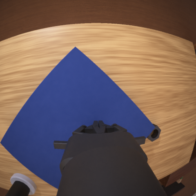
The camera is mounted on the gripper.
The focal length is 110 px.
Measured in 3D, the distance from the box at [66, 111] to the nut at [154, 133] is 236 millimeters.
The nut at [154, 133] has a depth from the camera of 257 millimeters.
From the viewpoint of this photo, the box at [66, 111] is 164 millimeters away.
